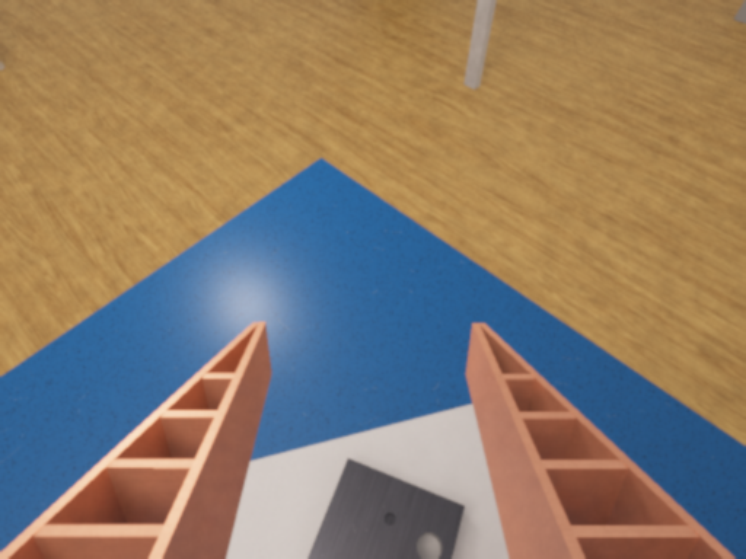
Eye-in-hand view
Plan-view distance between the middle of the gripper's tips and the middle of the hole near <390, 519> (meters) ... 0.011
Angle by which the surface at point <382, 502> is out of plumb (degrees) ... 90
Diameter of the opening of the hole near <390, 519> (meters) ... 0.009
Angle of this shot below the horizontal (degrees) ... 56
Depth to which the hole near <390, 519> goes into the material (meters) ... 0.008
